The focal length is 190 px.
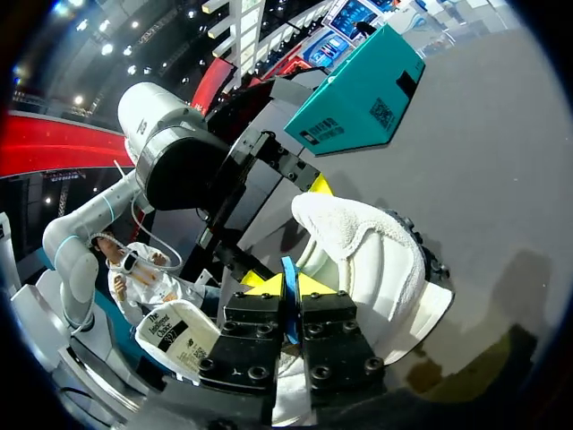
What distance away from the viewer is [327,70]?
8.238 feet

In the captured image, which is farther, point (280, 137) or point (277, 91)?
point (280, 137)

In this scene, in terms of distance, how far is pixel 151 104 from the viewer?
0.546 feet

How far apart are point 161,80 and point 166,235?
5012 mm

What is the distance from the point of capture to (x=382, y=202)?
224mm

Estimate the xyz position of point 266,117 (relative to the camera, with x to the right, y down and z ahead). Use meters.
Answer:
(-0.330, -1.198, 2.366)

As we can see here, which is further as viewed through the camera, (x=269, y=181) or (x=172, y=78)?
(x=172, y=78)

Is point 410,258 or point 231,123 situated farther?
point 231,123

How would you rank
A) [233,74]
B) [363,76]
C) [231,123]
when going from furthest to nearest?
[233,74]
[231,123]
[363,76]

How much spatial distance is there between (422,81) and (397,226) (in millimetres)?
400

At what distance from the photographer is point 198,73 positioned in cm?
468.5

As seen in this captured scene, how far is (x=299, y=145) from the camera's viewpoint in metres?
2.596

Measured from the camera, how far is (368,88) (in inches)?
10.02

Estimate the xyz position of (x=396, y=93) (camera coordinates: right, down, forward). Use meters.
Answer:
(0.197, -0.211, 0.269)

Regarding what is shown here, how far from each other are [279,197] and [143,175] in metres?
0.610

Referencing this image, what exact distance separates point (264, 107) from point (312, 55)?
215.86 inches

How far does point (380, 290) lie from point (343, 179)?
300 mm

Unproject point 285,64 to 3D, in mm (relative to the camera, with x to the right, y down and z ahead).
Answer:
(-209, -5366, 5709)

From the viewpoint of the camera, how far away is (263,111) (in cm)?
233.7

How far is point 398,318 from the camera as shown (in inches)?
3.06

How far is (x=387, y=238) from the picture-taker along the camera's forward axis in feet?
0.278

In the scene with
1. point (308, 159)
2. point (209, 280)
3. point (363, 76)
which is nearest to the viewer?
point (363, 76)

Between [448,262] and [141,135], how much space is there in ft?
1.085
